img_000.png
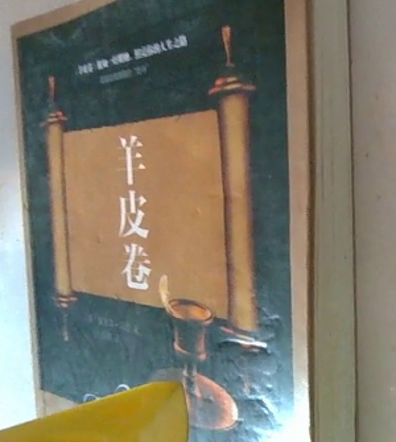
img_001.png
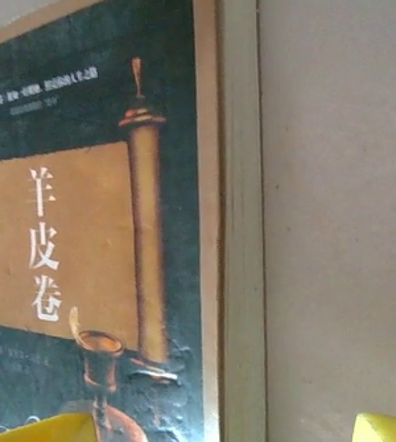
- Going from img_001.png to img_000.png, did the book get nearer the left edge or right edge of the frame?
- right edge
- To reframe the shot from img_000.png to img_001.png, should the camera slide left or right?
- right
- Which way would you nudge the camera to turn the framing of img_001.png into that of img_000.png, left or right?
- left
